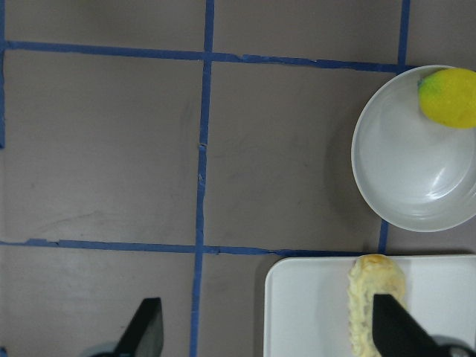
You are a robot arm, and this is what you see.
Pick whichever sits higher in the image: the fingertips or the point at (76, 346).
The fingertips are higher in the image.
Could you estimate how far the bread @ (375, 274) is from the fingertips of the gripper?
Distance is 29.8cm.
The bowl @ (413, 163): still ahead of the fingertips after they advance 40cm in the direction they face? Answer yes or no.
no
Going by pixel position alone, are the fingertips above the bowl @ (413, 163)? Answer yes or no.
No.
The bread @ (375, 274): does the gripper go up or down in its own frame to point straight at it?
The gripper should go down.
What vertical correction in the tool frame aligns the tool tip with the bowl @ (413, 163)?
Roughly 4.5cm up.
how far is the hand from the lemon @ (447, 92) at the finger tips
Around 34.0cm, I'd say.
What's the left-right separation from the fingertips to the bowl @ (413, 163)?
Roughly 20.9cm to the right.
